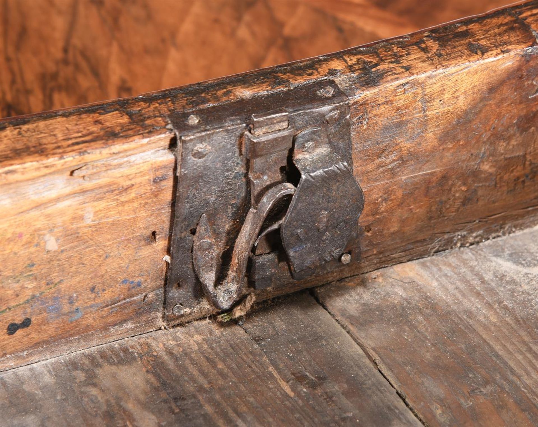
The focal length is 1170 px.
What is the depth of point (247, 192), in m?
0.76
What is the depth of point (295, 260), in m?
0.79
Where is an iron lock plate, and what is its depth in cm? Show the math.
Pixel: (262, 196)
Edges: (171, 324), (333, 83)
Apparent size = √((333 − 171)² + (324 − 83)²) = 290 px
Physical size ≈ 19.0 cm
Depth = focal length × physical size / apparent size = 1170 × 19.0 / 290 = 76.7 cm
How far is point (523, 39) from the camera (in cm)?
80.5
